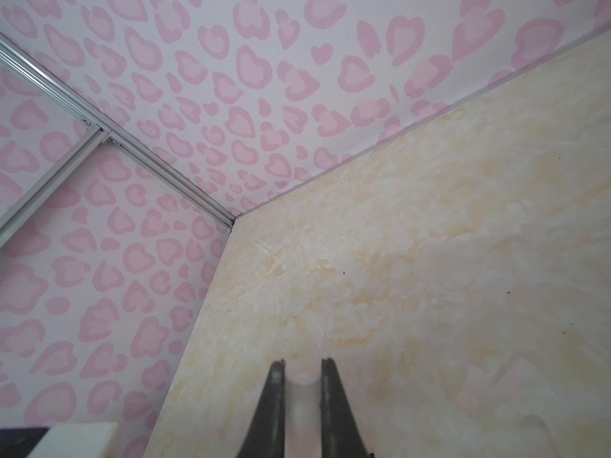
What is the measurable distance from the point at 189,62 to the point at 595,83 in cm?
61.2

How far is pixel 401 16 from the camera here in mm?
388

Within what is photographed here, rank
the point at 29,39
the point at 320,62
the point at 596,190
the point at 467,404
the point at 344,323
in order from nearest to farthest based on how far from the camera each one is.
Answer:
the point at 467,404, the point at 596,190, the point at 344,323, the point at 320,62, the point at 29,39

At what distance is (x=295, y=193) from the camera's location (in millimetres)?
633

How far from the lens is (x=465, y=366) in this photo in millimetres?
244

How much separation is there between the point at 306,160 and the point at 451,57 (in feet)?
1.067

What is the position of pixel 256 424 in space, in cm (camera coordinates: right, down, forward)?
(-1.3, 4.7, 6.5)

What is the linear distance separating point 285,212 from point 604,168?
497 mm

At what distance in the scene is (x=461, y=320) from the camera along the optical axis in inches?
10.44

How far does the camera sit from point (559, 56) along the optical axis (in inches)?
14.01

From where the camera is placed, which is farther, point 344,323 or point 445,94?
point 445,94

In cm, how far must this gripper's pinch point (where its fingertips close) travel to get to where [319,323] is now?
29.7

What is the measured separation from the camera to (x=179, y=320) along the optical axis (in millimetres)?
680

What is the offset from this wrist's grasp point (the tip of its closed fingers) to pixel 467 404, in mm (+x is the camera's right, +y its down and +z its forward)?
(146, 94, 135)

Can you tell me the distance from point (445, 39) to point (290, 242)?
410mm

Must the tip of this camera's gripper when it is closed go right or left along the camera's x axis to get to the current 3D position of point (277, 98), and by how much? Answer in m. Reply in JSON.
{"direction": "left", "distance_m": 0.055}

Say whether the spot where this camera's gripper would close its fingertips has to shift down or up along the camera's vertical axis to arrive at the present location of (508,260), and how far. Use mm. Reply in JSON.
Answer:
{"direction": "up", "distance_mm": 21}

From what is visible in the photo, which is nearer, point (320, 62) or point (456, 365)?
point (456, 365)

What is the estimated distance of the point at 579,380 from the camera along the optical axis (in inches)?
7.71

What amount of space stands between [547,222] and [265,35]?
0.470 m

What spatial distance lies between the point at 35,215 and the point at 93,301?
0.197 metres

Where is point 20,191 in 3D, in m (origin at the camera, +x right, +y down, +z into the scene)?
(-0.578, -0.073, 0.507)

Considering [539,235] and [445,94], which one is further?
[445,94]

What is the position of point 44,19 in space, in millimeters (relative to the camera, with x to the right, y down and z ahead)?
(-502, -378, 484)

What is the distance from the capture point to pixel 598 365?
194mm

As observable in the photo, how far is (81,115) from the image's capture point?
60.0cm

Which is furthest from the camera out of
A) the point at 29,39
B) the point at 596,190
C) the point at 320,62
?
the point at 29,39
